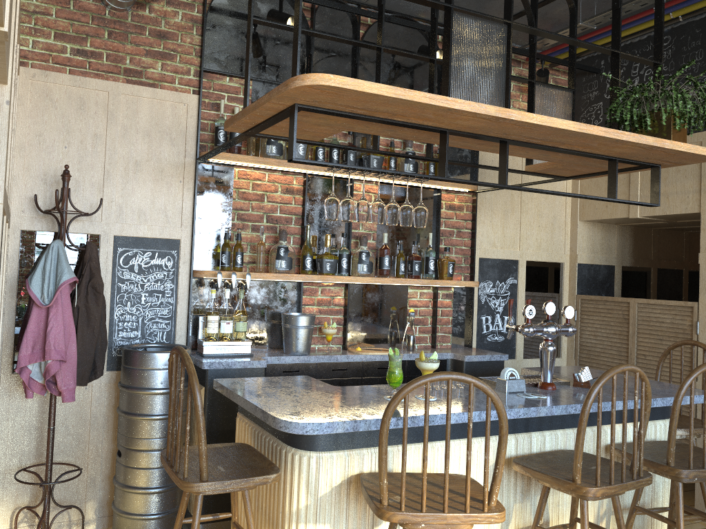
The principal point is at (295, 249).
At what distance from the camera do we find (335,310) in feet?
13.3

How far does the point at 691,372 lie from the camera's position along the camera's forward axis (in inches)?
97.1

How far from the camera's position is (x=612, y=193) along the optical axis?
310 centimetres

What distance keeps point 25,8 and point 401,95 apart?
2259 millimetres

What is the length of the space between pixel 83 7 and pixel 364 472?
2.86 metres

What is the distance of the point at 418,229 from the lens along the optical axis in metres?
4.33

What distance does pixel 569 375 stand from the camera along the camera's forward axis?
11.0ft

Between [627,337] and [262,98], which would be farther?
[627,337]

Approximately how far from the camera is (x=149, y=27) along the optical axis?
11.7ft

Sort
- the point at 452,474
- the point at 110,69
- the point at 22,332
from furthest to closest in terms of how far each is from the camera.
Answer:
the point at 110,69
the point at 22,332
the point at 452,474

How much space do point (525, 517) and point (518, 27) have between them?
2202 mm

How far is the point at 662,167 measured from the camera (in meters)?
3.29

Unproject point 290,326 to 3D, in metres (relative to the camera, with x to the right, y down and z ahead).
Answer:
(-0.03, 0.47, 3.69)

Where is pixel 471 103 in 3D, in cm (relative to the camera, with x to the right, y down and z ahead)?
(68, -56, 236)

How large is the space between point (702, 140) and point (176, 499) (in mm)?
3981

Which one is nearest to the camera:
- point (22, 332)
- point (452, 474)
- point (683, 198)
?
point (452, 474)

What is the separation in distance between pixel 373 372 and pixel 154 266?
152cm

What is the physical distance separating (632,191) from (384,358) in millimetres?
2275

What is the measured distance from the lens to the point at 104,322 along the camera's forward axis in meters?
3.27

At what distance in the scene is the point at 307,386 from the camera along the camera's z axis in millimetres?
2701

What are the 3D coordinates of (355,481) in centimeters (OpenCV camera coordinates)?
(22, 86, 225)

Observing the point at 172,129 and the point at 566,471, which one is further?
the point at 172,129
